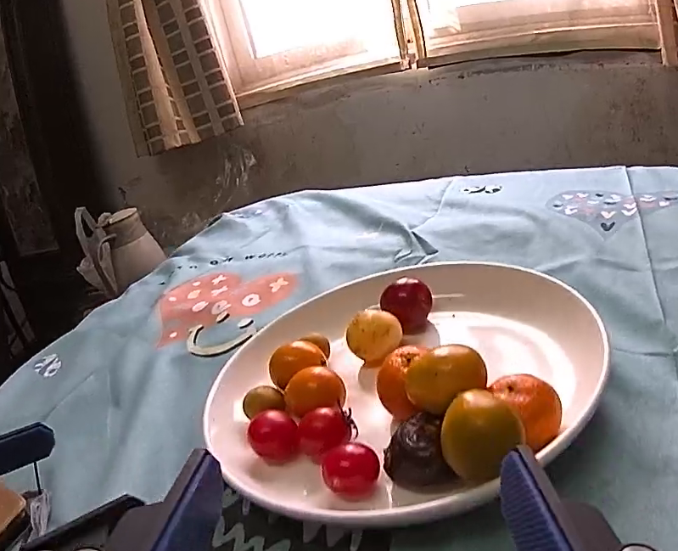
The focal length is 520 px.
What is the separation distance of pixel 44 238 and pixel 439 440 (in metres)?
1.728

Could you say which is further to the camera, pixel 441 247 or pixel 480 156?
pixel 480 156

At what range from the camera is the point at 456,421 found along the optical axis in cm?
22.1

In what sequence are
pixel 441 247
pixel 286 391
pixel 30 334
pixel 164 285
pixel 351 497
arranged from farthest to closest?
pixel 30 334 → pixel 164 285 → pixel 441 247 → pixel 286 391 → pixel 351 497

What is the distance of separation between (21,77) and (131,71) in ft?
1.523

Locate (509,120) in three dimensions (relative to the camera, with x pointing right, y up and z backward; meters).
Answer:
(0.367, 0.346, -1.066)

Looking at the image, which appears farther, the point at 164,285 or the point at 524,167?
the point at 524,167

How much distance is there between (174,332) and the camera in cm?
48.4

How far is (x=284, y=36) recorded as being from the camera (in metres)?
1.288

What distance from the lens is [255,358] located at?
0.384 m

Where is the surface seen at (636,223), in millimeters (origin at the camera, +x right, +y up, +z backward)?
(277, 54, -432)

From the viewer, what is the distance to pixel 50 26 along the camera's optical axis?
1.369 m

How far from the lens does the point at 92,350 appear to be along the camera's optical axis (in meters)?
0.492

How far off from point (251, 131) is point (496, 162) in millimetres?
638

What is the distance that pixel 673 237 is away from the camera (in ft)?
1.289

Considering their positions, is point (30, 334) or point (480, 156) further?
point (30, 334)

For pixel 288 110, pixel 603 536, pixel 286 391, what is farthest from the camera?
pixel 288 110

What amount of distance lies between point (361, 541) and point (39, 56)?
5.560 feet

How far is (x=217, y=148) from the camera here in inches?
55.43

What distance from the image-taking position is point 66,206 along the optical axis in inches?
58.99

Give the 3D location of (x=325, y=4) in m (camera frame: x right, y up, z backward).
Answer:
(-0.040, 0.674, -1.173)

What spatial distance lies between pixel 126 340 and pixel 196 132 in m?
0.897

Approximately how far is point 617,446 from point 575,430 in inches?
1.69
